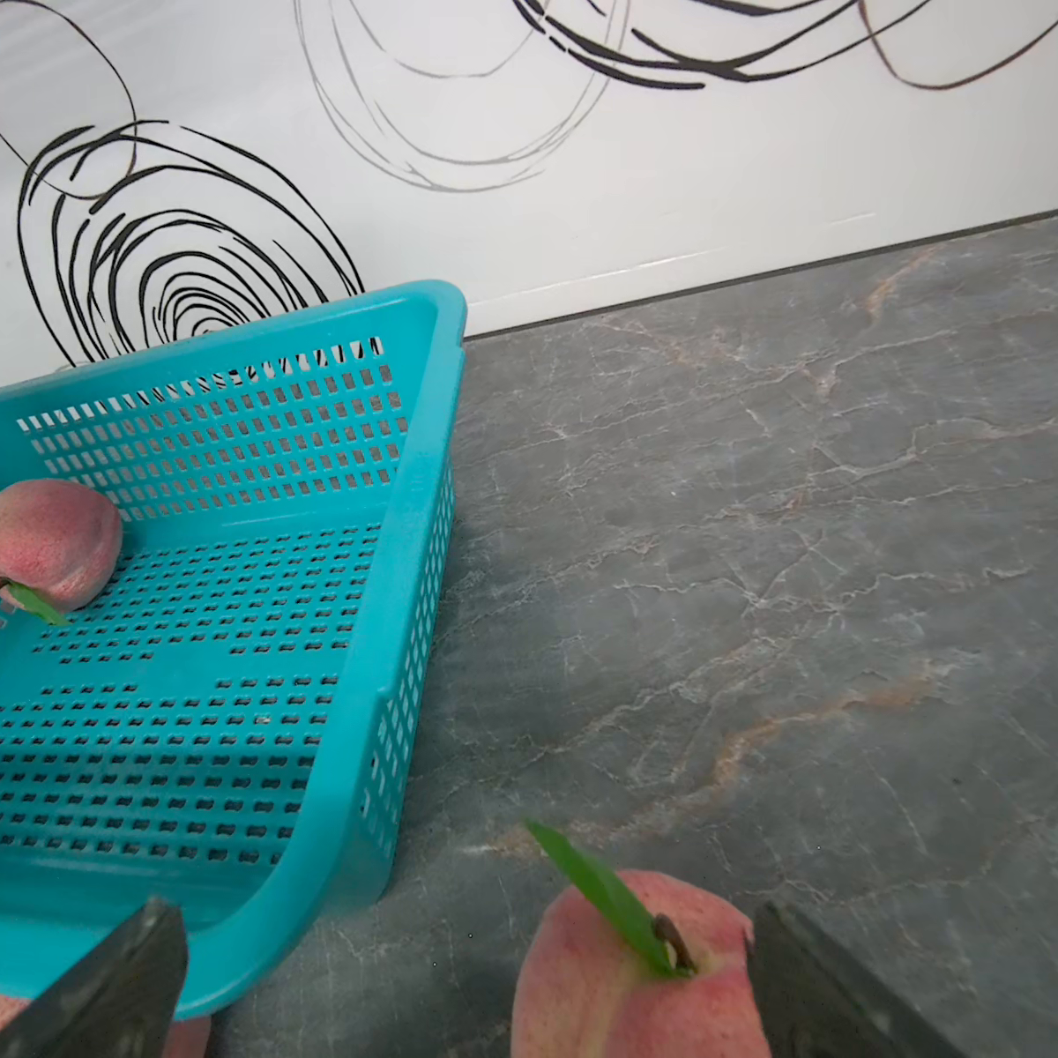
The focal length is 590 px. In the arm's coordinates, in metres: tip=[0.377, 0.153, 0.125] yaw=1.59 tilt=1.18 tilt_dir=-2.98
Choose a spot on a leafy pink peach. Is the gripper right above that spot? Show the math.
Leafy pink peach: at (637, 994)
Where the gripper would land: (559, 926)
Offset right in the picture ≈ 0.017 m
Offset up in the picture ≈ -0.013 m
Picture right, in the arm's axes = (cos(yaw), sin(yaw)) = (cos(1.59), sin(1.59)) = (-0.019, 1.000)
Picture up, in the arm's axes = (-sin(yaw), cos(yaw)) = (-1.000, -0.019)
Move = offset right × picture right + offset up × picture up = 0.017 × (-0.019, 1.000) + (-0.013) × (-1.000, -0.019) = (0.013, 0.017) m
Target = tip + move = (0.377, 0.153) + (0.013, 0.017) = (0.390, 0.170) m
Length of the move = √(0.013² + 0.017²) = 0.021 m
Lined up (within 0.02 m)? 0.021 ≥ 0.02, so no
